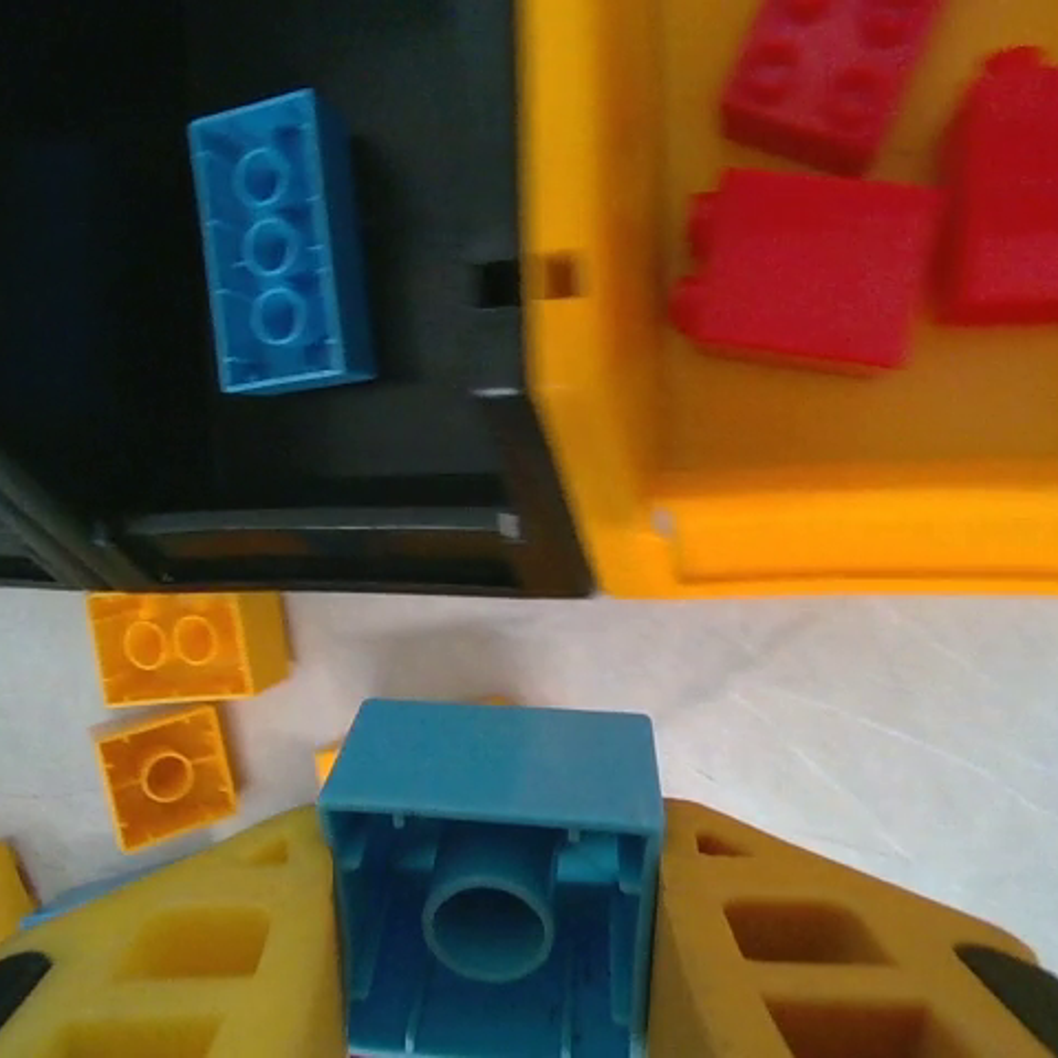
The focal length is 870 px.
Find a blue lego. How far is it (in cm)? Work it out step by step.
Pixel: (494, 836)
Opposite edges: (336, 879), (655, 879)
Apparent size = 655 - 336 = 319 px
Physical size ≈ 2.8 cm
Distance from the camera = focal length × physical size / apparent size = 870 × 2.8 / 319 = 7.6 cm
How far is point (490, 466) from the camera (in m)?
0.214
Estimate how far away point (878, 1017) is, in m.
0.058
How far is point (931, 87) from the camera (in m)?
0.175
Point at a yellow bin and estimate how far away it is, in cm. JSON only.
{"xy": [1023, 463], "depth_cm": 15.6}
